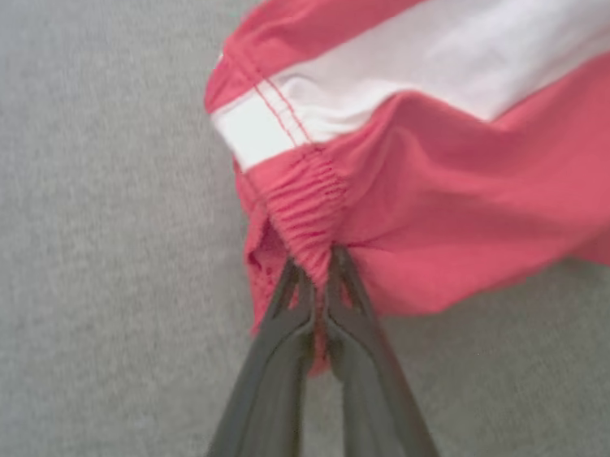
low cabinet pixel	Not in frame
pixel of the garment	(490, 117)
